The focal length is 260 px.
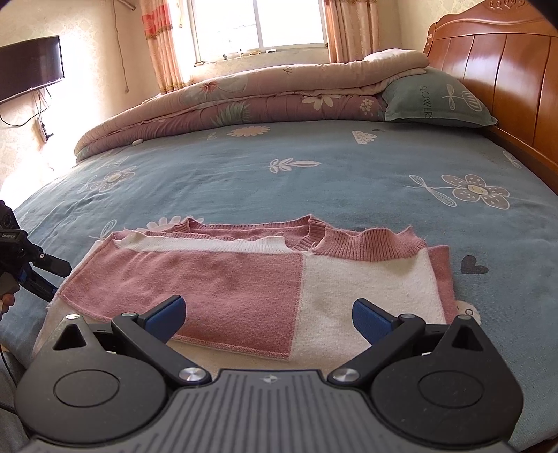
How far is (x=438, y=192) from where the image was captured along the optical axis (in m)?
0.384

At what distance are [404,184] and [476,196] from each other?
14.8cm

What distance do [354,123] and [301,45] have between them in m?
1.780

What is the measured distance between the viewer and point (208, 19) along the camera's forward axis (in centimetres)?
188.5

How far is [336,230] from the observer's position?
296 millimetres

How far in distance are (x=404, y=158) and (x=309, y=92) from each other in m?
0.529

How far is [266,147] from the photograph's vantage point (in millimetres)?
656

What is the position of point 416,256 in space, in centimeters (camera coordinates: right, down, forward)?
(15.0, 1.8, 23.9)

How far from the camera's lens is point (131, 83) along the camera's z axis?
2068 millimetres

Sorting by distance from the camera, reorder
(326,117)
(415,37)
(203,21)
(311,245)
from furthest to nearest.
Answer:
(203,21) → (415,37) → (326,117) → (311,245)

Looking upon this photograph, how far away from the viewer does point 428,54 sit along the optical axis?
104.4cm

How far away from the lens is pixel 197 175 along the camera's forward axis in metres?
0.562

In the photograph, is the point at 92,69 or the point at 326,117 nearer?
the point at 326,117

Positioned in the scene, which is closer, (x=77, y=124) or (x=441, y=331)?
(x=441, y=331)

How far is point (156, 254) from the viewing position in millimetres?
308

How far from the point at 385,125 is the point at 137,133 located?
3.462 feet

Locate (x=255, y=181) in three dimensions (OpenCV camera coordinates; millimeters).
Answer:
(-31, -113, 494)

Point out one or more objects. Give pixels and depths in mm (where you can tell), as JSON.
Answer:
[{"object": "blue-green pillow", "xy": [436, 97], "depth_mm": 624}, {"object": "blue flowered bedsheet", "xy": [314, 167], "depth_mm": 507}, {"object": "rolled quilt", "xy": [243, 101], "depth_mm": 903}, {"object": "window", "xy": [258, 24]}, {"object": "wooden headboard", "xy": [505, 80]}, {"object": "TV", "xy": [30, 67]}]
